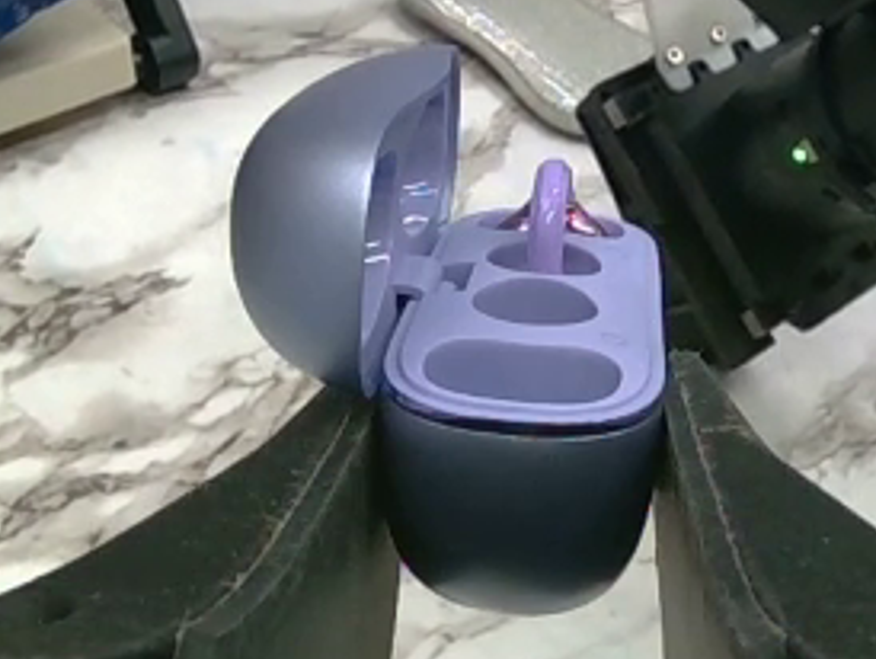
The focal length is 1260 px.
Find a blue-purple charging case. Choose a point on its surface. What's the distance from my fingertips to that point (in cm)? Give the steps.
Where the fingertips would meet: at (530, 384), depth ~ 14.9 cm
Blue-purple charging case: at (516, 379), depth ~ 12.0 cm
Ahead = object depth - fingertip depth = 12.0 - 14.9 = -2.9 cm
Right of the fingertips ~ 0.0 cm
Down from the fingertips ~ -0.4 cm
Straight-line distance = sqrt(ahead**2 + right**2 + down**2) = sqrt((-2.9)**2 + 0.0**2 + (-0.4)**2) = 2.9 cm
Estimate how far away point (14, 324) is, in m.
0.421
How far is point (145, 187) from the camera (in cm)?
48.8
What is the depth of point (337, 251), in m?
0.111
